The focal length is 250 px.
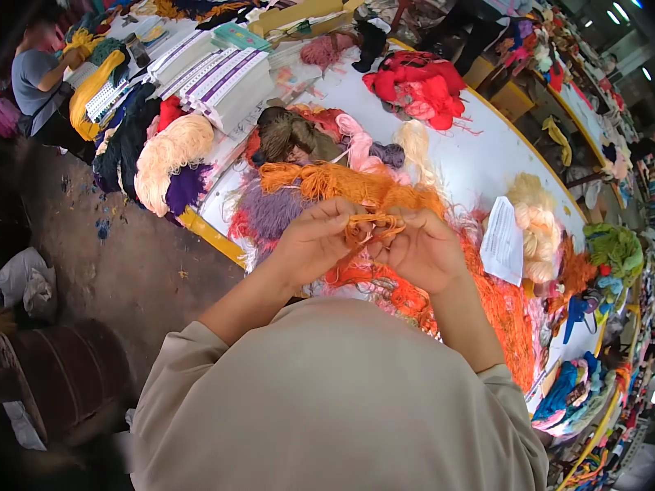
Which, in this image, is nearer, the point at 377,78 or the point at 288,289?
the point at 288,289

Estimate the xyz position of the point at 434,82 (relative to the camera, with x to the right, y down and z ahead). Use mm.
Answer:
(398, -625, 749)

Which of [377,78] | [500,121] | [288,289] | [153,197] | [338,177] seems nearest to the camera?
[288,289]

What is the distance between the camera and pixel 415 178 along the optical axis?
78.9 centimetres

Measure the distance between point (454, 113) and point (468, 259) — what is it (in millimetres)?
612

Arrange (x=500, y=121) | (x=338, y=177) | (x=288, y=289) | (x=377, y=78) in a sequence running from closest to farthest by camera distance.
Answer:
1. (x=288, y=289)
2. (x=338, y=177)
3. (x=377, y=78)
4. (x=500, y=121)

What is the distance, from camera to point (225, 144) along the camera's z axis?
737 mm

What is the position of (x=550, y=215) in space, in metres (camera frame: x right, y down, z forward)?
(0.931, -0.130, 0.744)

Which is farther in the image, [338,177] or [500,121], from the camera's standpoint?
[500,121]

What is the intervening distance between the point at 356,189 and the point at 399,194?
18.7 cm

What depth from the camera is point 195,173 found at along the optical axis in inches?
27.55

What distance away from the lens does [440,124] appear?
0.83 metres

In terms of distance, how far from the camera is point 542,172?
0.90 m

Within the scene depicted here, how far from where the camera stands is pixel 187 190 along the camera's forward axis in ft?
2.22

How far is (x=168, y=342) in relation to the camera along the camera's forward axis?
273mm

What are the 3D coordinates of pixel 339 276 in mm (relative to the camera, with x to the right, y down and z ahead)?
(34, 88, 715)

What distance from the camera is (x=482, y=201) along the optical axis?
821mm

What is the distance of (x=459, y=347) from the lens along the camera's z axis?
289mm

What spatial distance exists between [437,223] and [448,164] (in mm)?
702

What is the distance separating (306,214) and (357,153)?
0.38 meters

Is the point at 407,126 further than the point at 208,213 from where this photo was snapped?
Yes

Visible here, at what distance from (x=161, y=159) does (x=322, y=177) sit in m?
0.53

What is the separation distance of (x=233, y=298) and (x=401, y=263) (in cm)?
22.5
